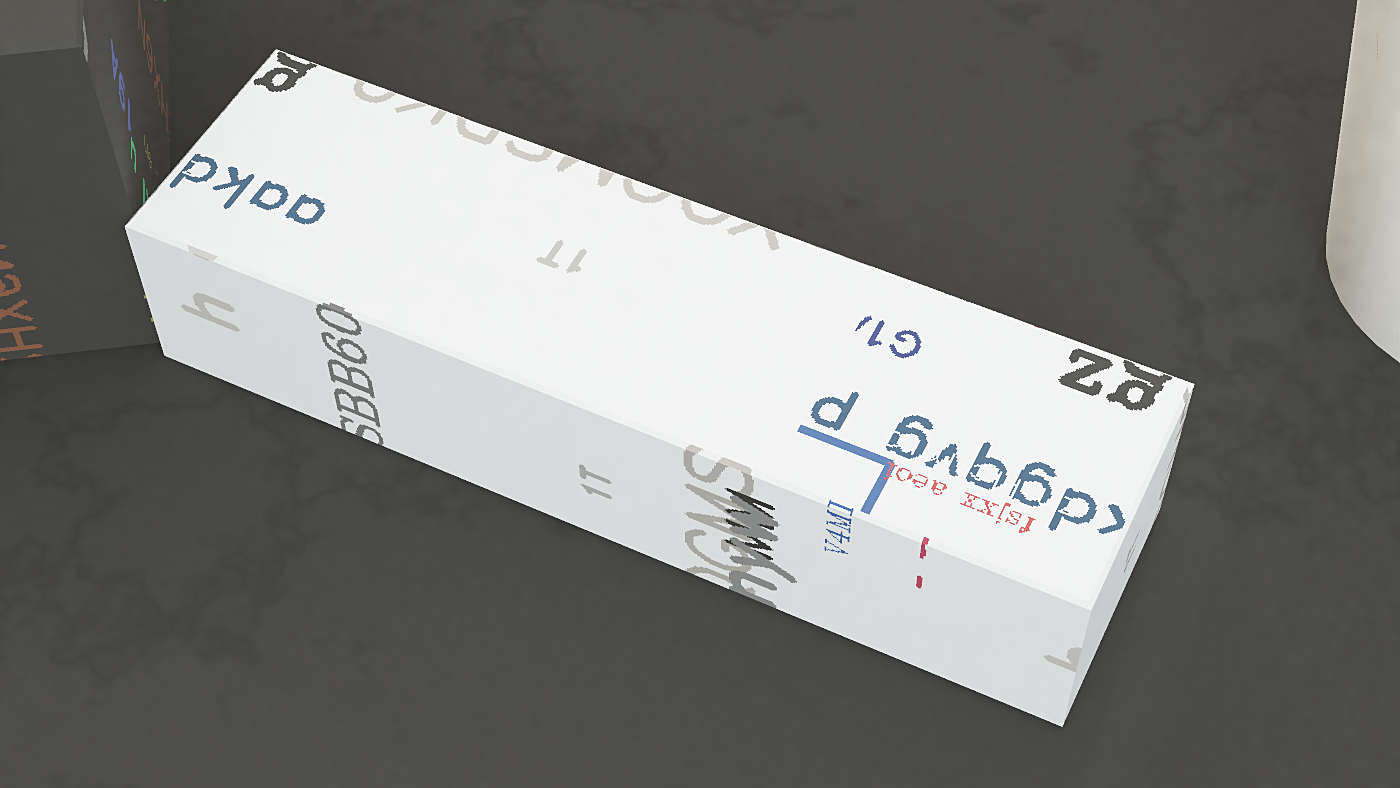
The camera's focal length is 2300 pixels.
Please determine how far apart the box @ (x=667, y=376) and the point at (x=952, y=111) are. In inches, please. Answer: 4.6
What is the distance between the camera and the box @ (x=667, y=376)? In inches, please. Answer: 14.7
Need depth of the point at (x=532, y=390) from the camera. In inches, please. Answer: 14.7
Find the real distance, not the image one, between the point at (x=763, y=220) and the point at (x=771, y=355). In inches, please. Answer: 2.9
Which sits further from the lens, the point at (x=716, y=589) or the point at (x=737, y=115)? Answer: point at (x=737, y=115)
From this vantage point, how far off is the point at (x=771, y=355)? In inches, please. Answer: 14.8
